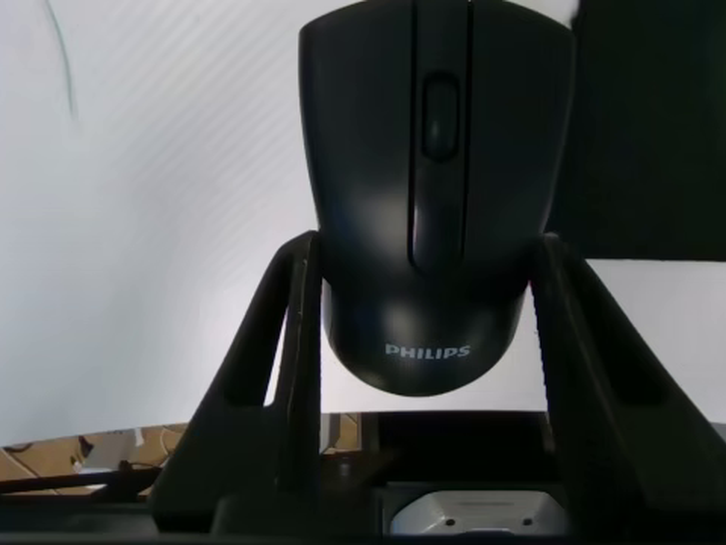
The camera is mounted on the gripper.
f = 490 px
### I'd like the distance from the camera to the mouse seen at [430, 167]. Roughly is fine.
That's 99 mm.

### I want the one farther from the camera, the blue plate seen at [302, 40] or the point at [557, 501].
There isn't a blue plate in this view.

### Length of the straight line joining the point at [390, 516] and the point at [516, 205]? Roughly is fine.
Estimated: 333 mm.

### What distance is the point at [664, 150] from the camera at? Roughly is fine.
Estimated at 227 mm.

